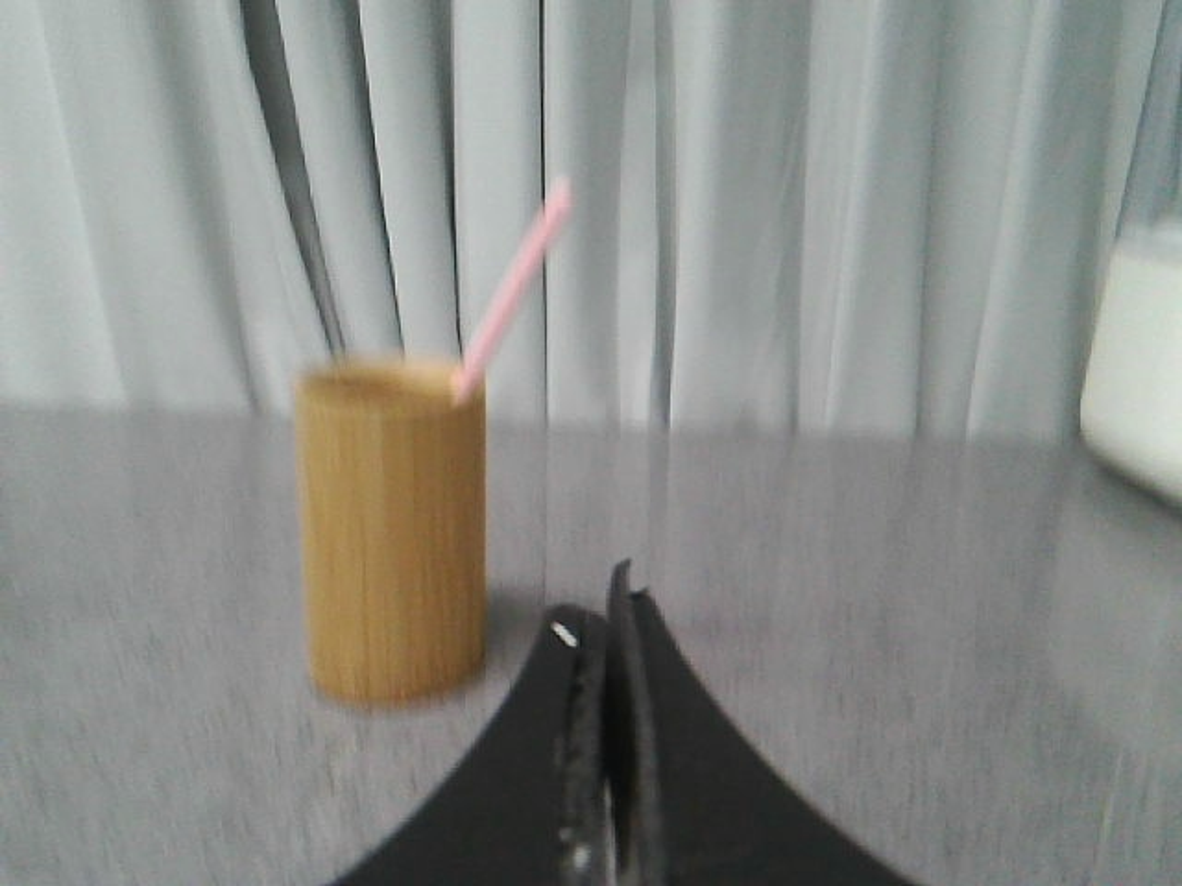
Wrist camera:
Width across the bamboo holder, please.
~7.5 centimetres

I'm curious how long the bamboo holder is.
~15.3 centimetres

what depth is the bamboo holder at
~36.3 centimetres

